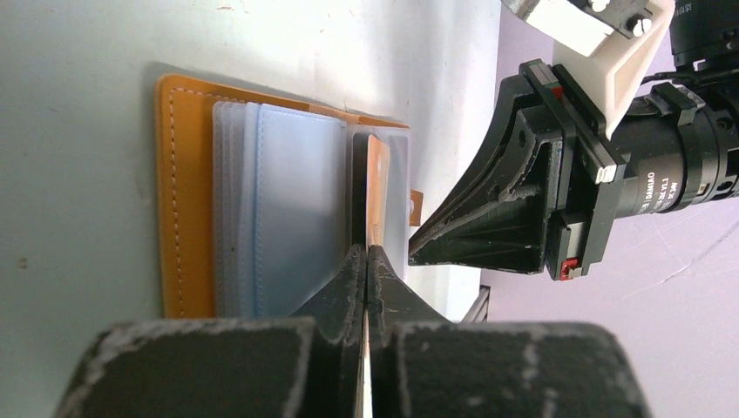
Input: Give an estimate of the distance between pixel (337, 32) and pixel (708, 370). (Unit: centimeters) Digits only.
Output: 63
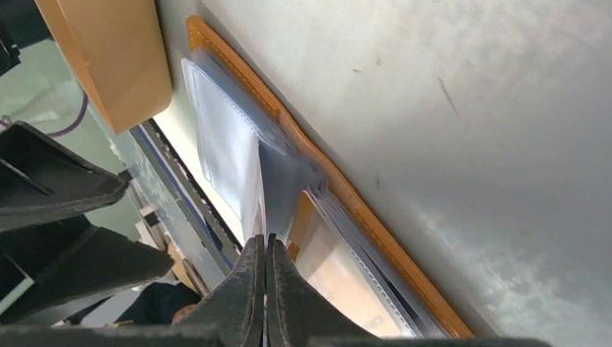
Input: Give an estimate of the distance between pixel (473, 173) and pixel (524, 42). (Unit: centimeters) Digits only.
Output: 3
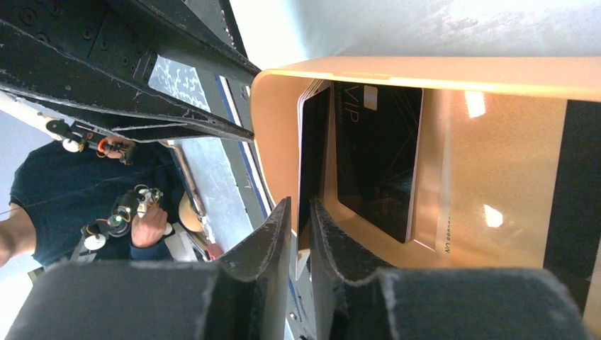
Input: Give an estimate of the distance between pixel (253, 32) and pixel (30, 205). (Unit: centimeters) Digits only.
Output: 107
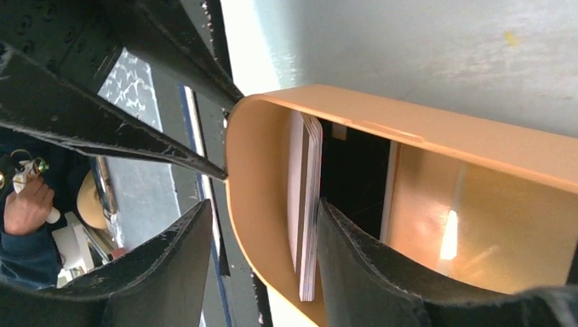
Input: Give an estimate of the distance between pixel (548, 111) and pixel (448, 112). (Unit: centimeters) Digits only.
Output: 3
